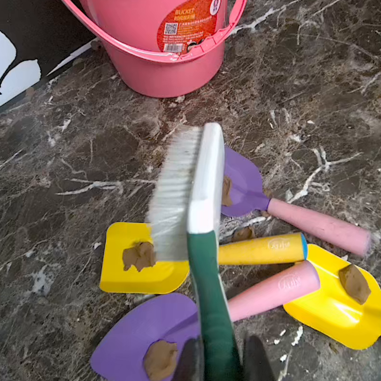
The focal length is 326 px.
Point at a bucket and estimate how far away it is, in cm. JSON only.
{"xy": [141, 1], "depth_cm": 31.3}
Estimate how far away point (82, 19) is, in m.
0.361
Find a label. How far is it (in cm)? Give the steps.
Position in the image: (189, 23)
Edge pixels: (157, 44), (219, 6)
Apparent size = sqrt((219 - 157)^2 + (44 - 6)^2) = 73 px
Physical size: about 8.0 cm
Distance = focal length * physical size / apparent size = 326 * 8.0 / 73 = 35.7 cm
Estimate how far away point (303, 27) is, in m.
0.504
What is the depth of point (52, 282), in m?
0.338
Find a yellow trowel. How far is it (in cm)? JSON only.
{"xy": [131, 283], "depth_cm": 32.0}
